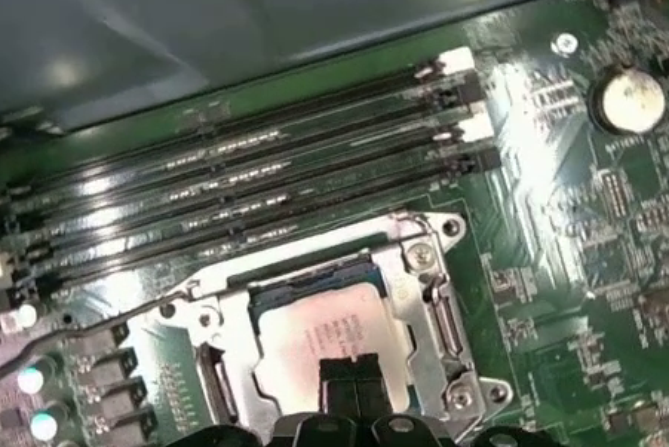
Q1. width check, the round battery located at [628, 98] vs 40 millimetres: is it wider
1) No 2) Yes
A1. 1

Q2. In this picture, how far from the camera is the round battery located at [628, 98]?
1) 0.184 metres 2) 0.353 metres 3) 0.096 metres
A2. 1

